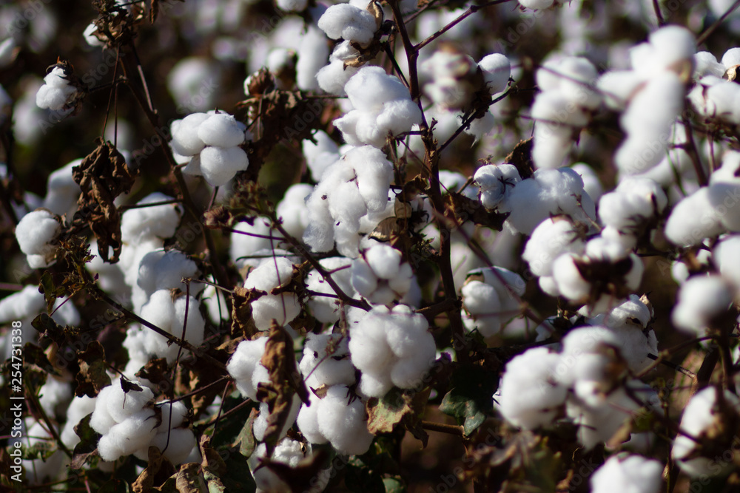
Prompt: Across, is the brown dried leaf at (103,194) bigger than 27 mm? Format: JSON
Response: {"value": true}

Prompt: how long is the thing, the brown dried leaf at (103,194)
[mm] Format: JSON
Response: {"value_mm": 103}

